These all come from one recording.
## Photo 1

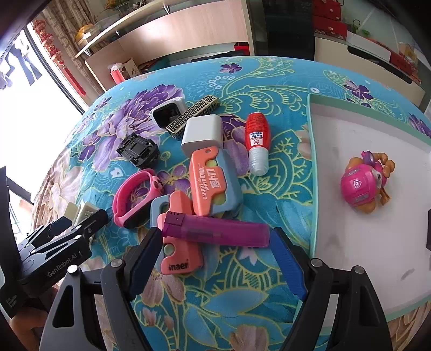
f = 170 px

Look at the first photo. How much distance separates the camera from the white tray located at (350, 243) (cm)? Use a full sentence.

The camera depth at the white tray located at (350, 243) is 9.9 centimeters.

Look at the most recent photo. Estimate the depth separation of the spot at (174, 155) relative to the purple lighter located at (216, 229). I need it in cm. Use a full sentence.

The spot at (174, 155) sits deeper in the scene than the purple lighter located at (216, 229), by 7.3 centimeters.

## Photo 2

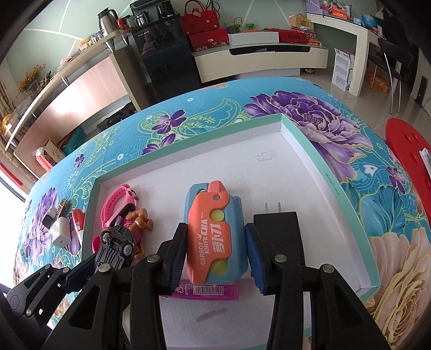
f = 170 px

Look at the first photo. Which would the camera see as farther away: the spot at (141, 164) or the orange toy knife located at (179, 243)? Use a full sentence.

Of the spot at (141, 164) and the orange toy knife located at (179, 243), the more remote from the camera is the spot at (141, 164).

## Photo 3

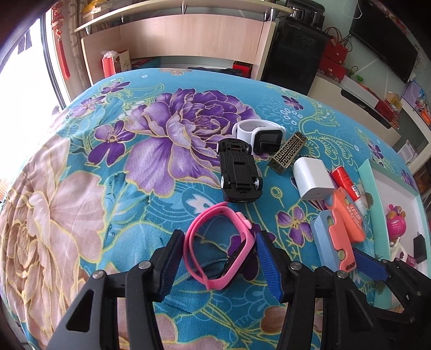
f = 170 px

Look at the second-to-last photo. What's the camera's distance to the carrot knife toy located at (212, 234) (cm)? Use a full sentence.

The distance from the camera to the carrot knife toy located at (212, 234) is 10.8 centimeters.

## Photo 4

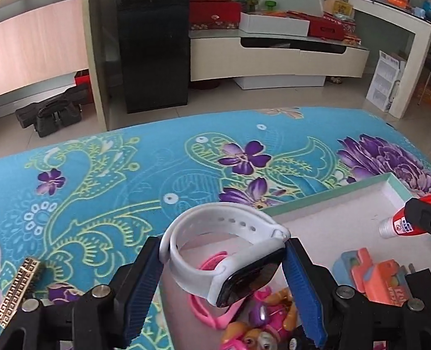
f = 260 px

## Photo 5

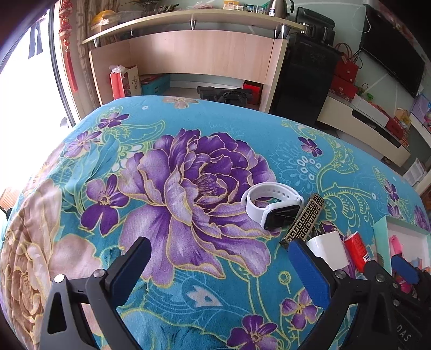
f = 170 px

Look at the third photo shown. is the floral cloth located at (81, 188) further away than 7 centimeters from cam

yes

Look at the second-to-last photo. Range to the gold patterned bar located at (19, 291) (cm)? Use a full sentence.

Looking through the camera, the gold patterned bar located at (19, 291) is about 16.2 centimeters away.

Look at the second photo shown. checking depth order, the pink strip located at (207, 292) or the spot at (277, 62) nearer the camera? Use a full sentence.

Measured from the camera, the closer of the pink strip located at (207, 292) and the spot at (277, 62) is the pink strip located at (207, 292).

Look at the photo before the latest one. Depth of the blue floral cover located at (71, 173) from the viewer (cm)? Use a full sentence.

Seen from the camera, the blue floral cover located at (71, 173) lies at a depth of 28.0 centimeters.

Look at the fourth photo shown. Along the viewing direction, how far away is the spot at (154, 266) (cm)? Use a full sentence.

The range from the camera to the spot at (154, 266) is 9.7 centimeters.

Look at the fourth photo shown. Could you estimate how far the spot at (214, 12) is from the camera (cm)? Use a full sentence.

The distance from the camera to the spot at (214, 12) is 117.6 centimeters.

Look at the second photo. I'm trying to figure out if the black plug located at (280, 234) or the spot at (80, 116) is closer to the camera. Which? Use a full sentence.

Of the black plug located at (280, 234) and the spot at (80, 116), the camera is closer to the black plug located at (280, 234).

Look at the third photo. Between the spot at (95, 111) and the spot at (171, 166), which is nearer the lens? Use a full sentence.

Comparing how far the spot at (171, 166) and the spot at (95, 111) are from the camera, the nearer is the spot at (171, 166).

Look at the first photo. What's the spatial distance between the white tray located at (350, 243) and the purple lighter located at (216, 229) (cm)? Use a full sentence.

Measured in 3D, the distance from the white tray located at (350, 243) to the purple lighter located at (216, 229) is 11.8 centimeters.

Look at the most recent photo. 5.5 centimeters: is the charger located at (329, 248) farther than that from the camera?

yes

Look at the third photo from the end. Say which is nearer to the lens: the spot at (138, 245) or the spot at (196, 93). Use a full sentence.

The nearer to the camera, of the spot at (138, 245) and the spot at (196, 93), is the spot at (138, 245).

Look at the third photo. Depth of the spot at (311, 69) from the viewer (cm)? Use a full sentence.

The camera sees the spot at (311, 69) at a depth of 79.5 centimeters.

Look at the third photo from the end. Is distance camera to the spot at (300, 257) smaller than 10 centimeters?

no

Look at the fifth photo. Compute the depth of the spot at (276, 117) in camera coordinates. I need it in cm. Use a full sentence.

From where the picture was taken, the spot at (276, 117) is about 29.6 centimeters away.

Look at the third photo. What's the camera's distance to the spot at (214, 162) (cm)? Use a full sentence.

The distance from the camera to the spot at (214, 162) is 17.5 centimeters.

